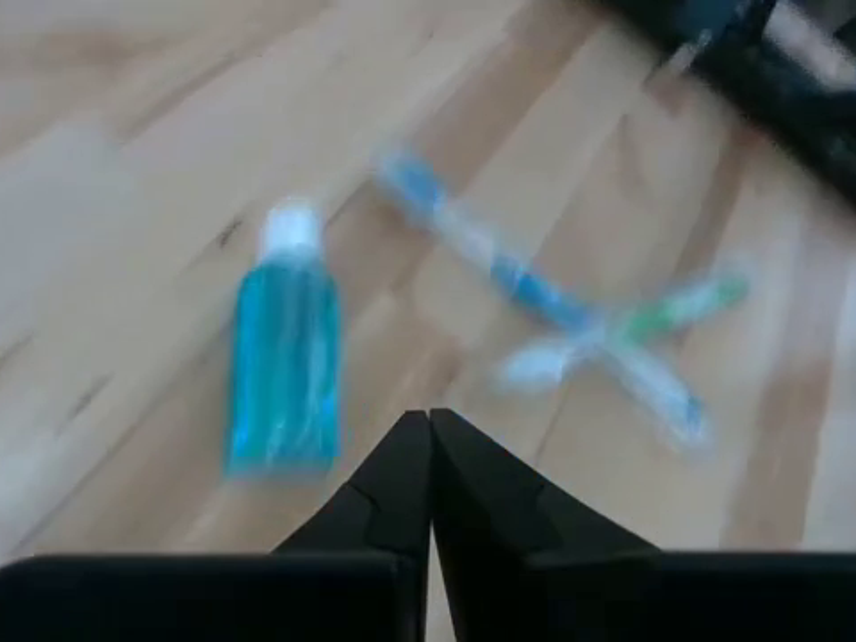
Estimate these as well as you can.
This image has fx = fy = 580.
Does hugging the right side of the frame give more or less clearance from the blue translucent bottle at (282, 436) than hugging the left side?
more
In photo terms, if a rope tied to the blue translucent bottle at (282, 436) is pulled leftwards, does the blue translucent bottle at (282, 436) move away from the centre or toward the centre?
away from the centre
